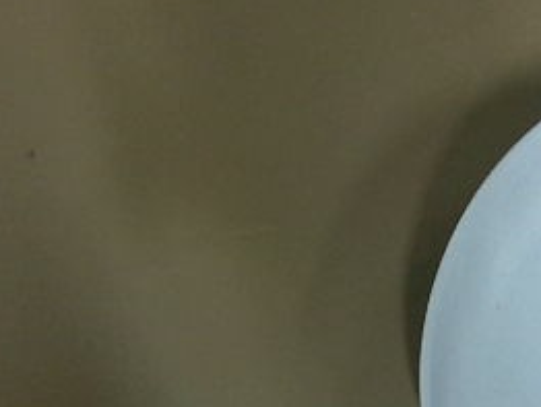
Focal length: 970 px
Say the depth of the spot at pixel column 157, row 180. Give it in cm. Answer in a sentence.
Measured from the camera, the spot at pixel column 157, row 180 is 30.4cm away.
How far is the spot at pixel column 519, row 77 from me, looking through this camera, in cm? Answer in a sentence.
In this image, the depth of the spot at pixel column 519, row 77 is roughly 32.3cm.
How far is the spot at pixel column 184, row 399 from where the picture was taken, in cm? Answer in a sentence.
In this image, the depth of the spot at pixel column 184, row 399 is roughly 31.4cm.
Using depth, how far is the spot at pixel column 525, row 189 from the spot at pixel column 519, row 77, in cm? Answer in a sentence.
The 3D distance between the spot at pixel column 525, row 189 and the spot at pixel column 519, row 77 comes to 3.8cm.
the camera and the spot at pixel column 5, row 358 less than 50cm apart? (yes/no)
yes
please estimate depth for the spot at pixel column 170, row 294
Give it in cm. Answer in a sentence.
From the lens, the spot at pixel column 170, row 294 is about 30.9cm away.
